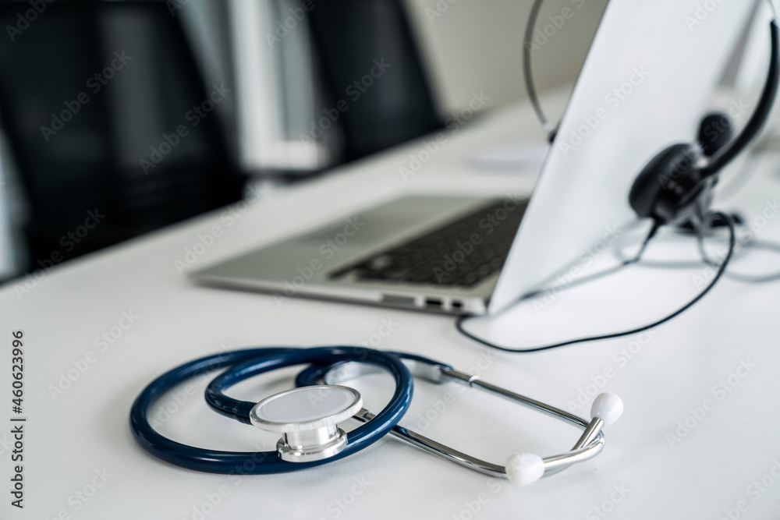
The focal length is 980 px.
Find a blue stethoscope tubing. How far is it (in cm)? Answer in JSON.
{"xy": [242, 409], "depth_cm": 42.7}
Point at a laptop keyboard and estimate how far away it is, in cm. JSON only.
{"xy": [448, 251], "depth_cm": 67.4}
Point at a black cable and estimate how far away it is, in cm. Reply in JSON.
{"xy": [632, 330], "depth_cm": 54.1}
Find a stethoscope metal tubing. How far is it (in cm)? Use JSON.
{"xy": [459, 458], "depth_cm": 42.3}
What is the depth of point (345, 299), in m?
0.618
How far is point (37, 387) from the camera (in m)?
0.510
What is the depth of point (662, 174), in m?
0.597
